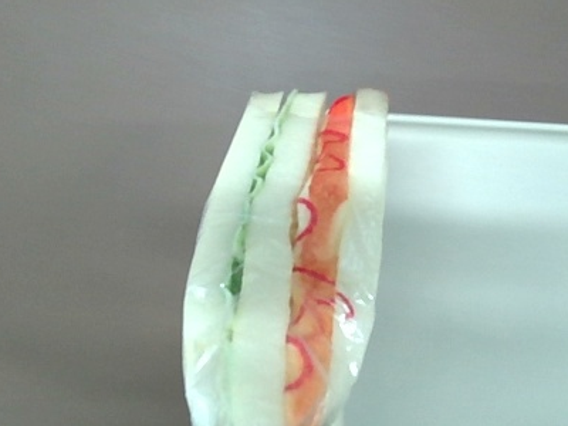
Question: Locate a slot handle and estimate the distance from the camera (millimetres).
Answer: I don't see a slot handle.

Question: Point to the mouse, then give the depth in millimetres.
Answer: I don't see a mouse.

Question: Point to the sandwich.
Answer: <281, 310>

